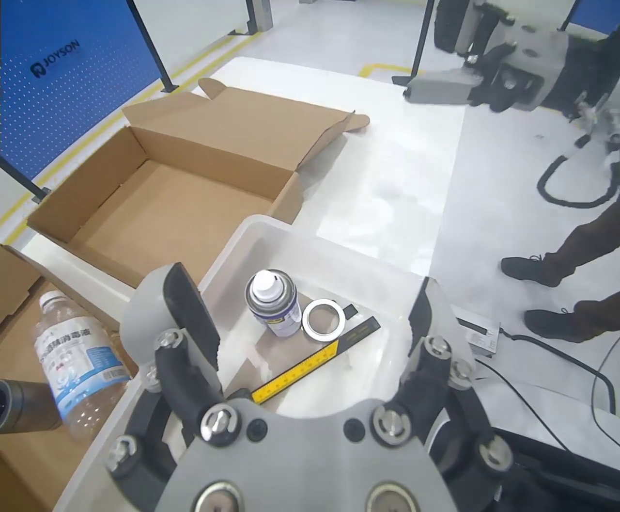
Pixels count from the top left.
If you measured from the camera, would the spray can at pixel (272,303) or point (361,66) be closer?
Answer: The spray can at pixel (272,303).
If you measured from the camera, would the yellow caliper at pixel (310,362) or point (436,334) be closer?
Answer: Point (436,334).
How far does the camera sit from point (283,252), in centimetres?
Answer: About 26.5cm.
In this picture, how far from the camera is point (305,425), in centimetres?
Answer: About 6.0cm.
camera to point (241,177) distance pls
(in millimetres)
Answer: About 355mm.
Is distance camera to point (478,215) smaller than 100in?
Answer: Yes.
